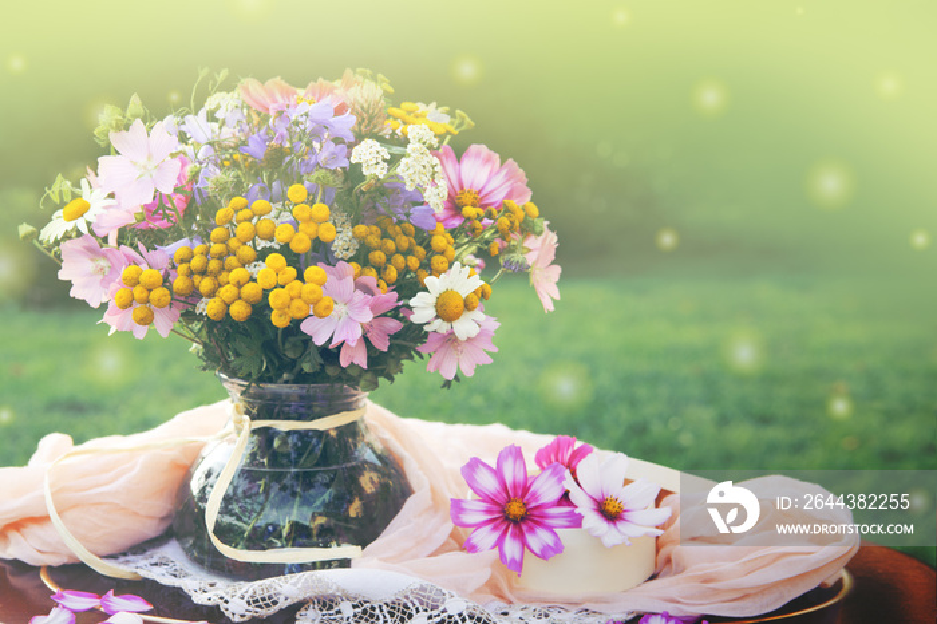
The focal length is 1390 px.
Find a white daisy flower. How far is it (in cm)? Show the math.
Location: (449, 303)
Endpoints: (438, 332), (462, 267)
Apparent span = √((462 − 438)² + (332 − 267)²) = 69 px
Real span ≈ 3.6 cm
Depth = focal length × real span ÷ apparent span = 1390 × 3.6 ÷ 69 = 72.5 cm
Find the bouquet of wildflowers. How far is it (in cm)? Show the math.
Location: (301, 232)
Endpoints: (24, 228), (554, 248)
Apparent span = √((554 − 24)² + (248 − 228)²) = 530 px
Real span ≈ 27.5 cm
Depth = focal length × real span ÷ apparent span = 1390 × 27.5 ÷ 530 = 72.1 cm
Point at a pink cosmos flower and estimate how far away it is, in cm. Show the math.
Location: (513, 509)
Endpoints: (462, 476), (561, 542)
Apparent span = √((561 − 462)² + (542 − 476)²) = 119 px
Real span ≈ 6.5 cm
Depth = focal length × real span ÷ apparent span = 1390 × 6.5 ÷ 119 = 75.9 cm
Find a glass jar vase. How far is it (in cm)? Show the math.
Location: (291, 482)
Endpoints: (176, 536), (379, 442)
Apparent span = √((379 − 176)² + (536 − 442)²) = 224 px
Real span ≈ 12.3 cm
Depth = focal length × real span ÷ apparent span = 1390 × 12.3 ÷ 224 = 76.3 cm
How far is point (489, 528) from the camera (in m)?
0.754
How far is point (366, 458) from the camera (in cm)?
78.9
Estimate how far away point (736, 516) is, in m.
0.815
